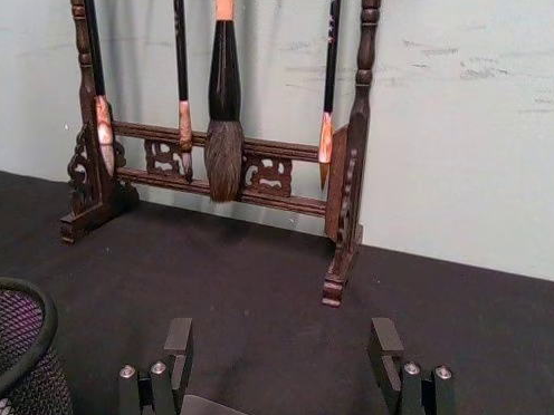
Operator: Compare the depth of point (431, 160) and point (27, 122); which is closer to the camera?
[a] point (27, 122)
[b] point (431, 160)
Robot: [b]
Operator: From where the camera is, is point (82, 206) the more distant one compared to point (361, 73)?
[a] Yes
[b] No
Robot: [a]
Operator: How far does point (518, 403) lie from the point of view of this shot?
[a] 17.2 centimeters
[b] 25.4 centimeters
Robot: [b]
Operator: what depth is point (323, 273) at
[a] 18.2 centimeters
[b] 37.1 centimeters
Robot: [b]
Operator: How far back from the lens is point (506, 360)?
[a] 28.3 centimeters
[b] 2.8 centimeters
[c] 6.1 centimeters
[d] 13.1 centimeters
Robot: [a]
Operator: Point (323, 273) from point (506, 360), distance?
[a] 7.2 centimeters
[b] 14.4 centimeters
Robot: [b]
